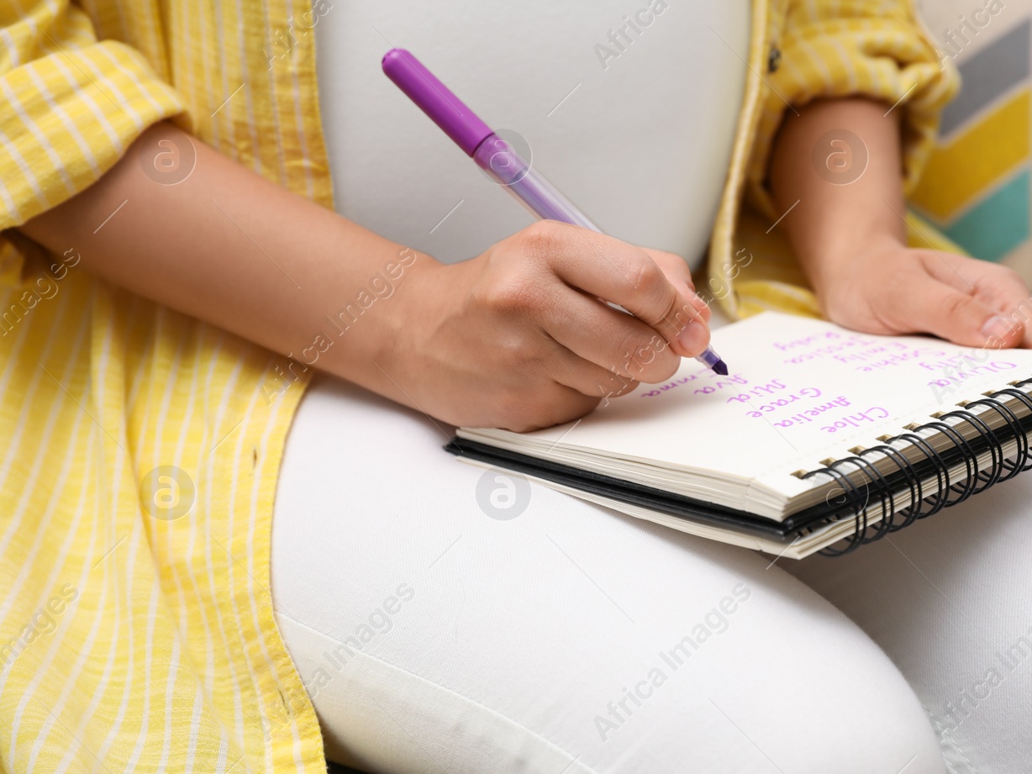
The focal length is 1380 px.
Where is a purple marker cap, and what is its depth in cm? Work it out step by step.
Position in the image: (436, 101)
Edges: (387, 54), (481, 144)
Size in the image = √((481 − 387)² + (144 − 54)²) = 130 px
Actual size ≈ 4.1 cm
Distance from the camera = focal length × actual size / size in the image = 1380 × 4.1 / 130 = 43.5 cm
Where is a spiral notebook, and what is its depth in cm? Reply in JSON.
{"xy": [818, 437], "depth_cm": 41.2}
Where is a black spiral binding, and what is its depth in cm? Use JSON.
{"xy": [961, 455], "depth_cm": 42.3}
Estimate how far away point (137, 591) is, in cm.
43.6
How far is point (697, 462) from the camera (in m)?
0.392
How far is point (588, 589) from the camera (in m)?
0.410
